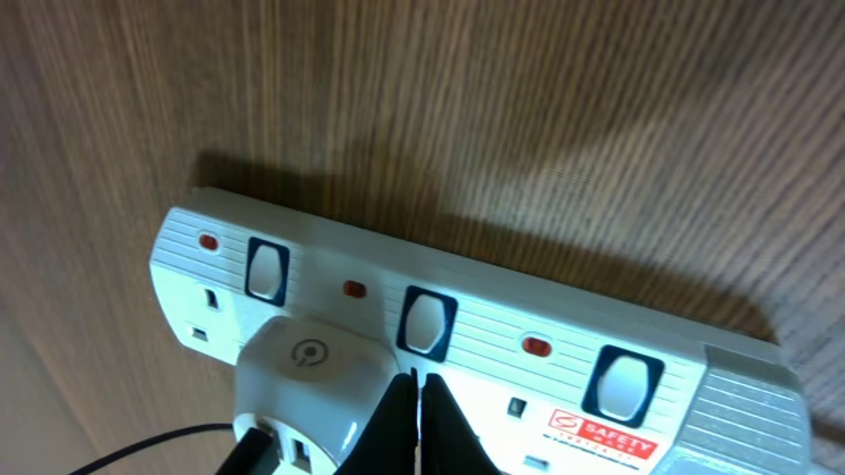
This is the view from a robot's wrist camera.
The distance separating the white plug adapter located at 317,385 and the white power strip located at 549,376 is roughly 6.2 cm.
